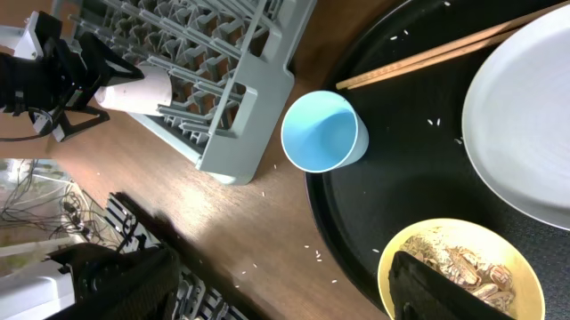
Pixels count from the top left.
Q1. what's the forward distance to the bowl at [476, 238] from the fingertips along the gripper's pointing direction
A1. approximately 12.7 cm

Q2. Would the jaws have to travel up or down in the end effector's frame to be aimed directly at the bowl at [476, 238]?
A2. down

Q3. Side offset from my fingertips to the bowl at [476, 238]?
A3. right: 16.8 cm

